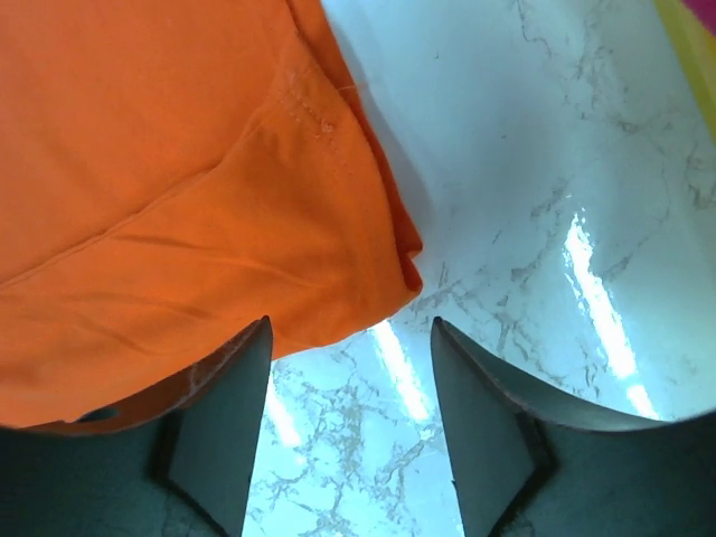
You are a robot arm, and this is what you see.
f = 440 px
- nearer item, point 553,58 vs point 140,357: Point 553,58
- nearest pick (point 162,88, point 364,91): Point 364,91
- distance point 140,357 to point 364,91: 18 centimeters
- farther of point 674,360 and point 439,366: Point 674,360
